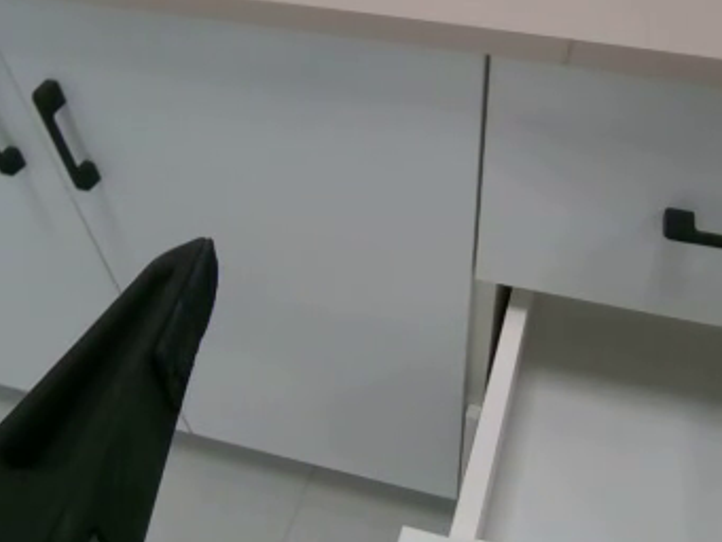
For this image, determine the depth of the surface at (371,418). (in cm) 78 cm
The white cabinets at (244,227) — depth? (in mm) 609 mm
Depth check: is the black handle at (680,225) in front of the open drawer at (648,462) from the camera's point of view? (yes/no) yes
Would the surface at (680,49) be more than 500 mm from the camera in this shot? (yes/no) no
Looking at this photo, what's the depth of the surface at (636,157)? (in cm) 43 cm
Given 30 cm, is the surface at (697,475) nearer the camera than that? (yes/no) no
